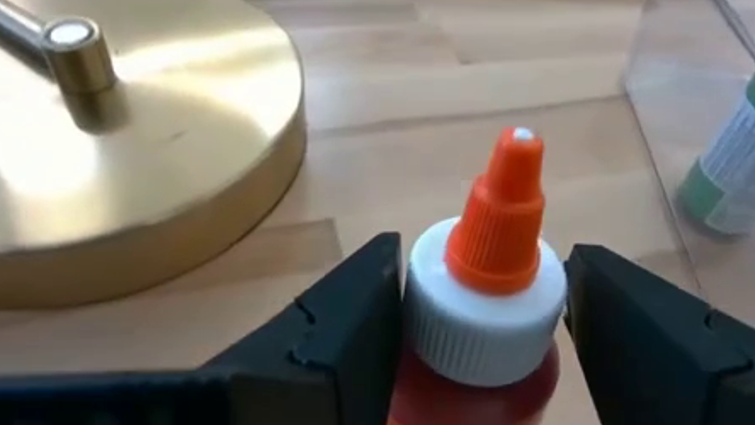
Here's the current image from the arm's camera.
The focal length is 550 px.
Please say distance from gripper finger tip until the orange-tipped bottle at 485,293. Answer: Around 0.020 metres
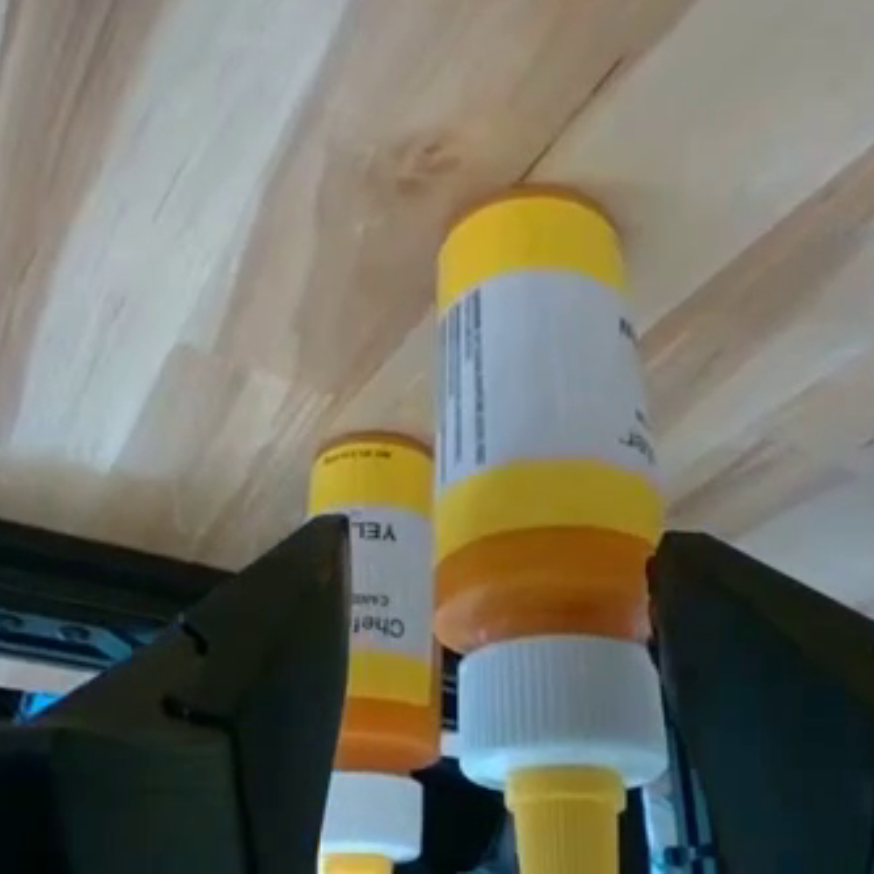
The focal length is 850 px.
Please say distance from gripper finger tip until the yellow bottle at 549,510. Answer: Around 0.011 metres
